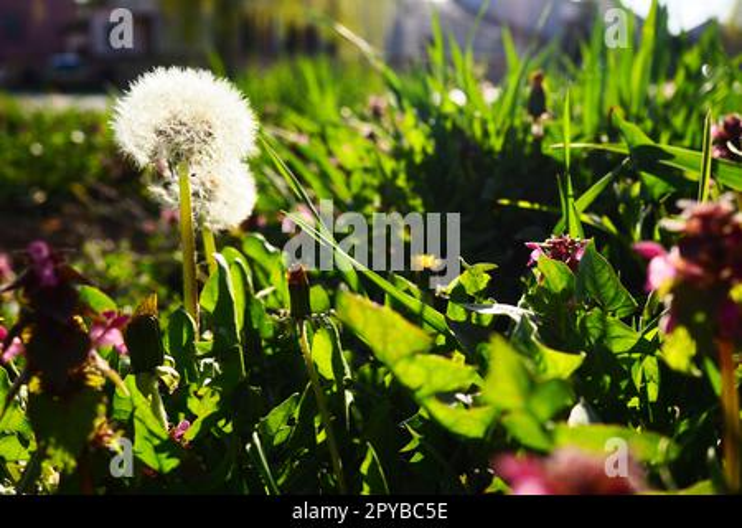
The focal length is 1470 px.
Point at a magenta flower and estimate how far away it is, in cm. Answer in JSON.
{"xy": [566, 476], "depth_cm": 31.4}
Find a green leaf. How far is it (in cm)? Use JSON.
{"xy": [383, 282], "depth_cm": 45.6}
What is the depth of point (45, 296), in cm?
38.6
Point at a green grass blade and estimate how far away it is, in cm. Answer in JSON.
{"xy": [706, 162], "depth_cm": 44.8}
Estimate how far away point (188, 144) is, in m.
0.49
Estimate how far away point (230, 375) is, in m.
0.47
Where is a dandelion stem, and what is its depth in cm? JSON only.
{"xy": [320, 405], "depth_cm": 42.7}
